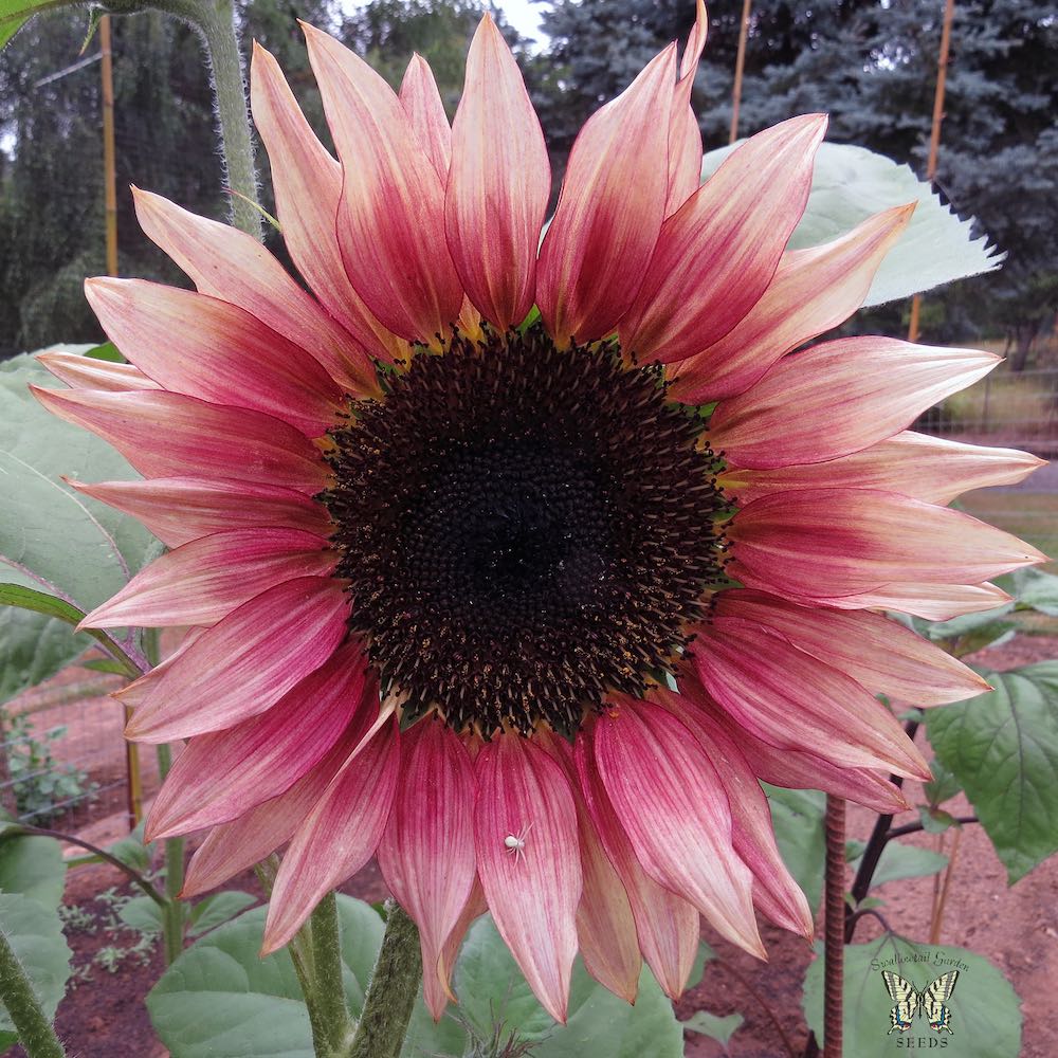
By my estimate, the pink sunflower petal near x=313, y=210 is 32.9 cm from the camera.
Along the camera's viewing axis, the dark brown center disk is 36.6 cm out.
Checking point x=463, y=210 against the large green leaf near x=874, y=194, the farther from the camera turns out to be the large green leaf near x=874, y=194.
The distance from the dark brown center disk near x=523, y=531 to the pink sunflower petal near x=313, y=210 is 9.4 cm.
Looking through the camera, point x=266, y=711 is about 33.7 cm away.
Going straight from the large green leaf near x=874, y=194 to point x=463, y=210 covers 12.9 cm.
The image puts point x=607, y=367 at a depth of 36.0 cm.
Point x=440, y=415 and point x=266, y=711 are 8.4 cm apart.
